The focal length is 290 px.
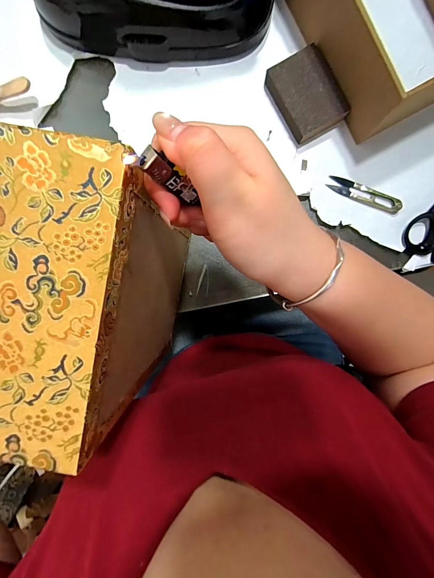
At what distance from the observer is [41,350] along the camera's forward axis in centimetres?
15.0

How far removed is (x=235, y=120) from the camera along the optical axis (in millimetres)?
404

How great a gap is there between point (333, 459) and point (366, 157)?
1.242ft

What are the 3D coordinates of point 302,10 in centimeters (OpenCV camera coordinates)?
(10.9, -35.5, 37.2)

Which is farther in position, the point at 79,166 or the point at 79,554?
the point at 79,554

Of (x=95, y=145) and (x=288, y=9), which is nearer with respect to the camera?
(x=95, y=145)

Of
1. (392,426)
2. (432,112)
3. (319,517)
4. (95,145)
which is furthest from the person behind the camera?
(432,112)

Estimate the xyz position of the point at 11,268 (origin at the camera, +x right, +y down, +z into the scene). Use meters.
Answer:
(-0.104, -0.011, 0.148)

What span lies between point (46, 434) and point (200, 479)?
4.21 inches

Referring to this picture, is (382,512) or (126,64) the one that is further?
(126,64)

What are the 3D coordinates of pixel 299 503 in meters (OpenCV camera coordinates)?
(0.049, 0.127, 0.173)

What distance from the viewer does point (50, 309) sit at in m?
0.149

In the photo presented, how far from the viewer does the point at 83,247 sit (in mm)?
147

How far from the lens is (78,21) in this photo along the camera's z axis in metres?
0.391

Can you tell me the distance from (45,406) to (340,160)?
0.431 metres

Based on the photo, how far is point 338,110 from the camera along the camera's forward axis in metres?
0.375

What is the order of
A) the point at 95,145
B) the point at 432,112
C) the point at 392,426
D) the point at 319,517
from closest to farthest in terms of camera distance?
the point at 95,145, the point at 319,517, the point at 392,426, the point at 432,112

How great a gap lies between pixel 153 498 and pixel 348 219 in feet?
1.264

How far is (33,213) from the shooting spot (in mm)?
146

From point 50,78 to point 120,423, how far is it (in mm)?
459

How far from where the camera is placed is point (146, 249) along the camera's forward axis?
210 millimetres

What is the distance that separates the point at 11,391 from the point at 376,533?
0.203m

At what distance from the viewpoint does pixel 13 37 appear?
0.403m
